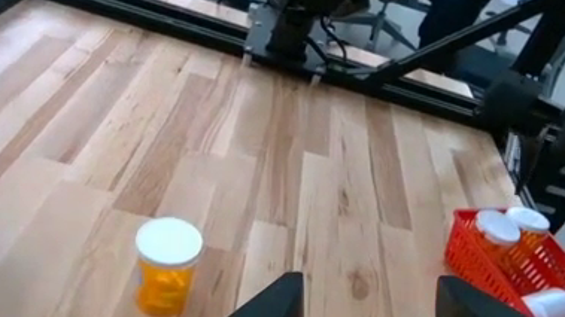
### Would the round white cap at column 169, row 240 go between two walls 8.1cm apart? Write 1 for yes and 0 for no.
1

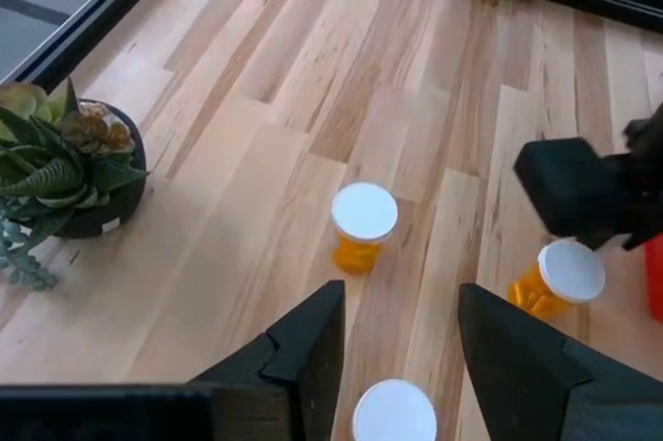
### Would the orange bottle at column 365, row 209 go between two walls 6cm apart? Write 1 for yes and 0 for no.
1

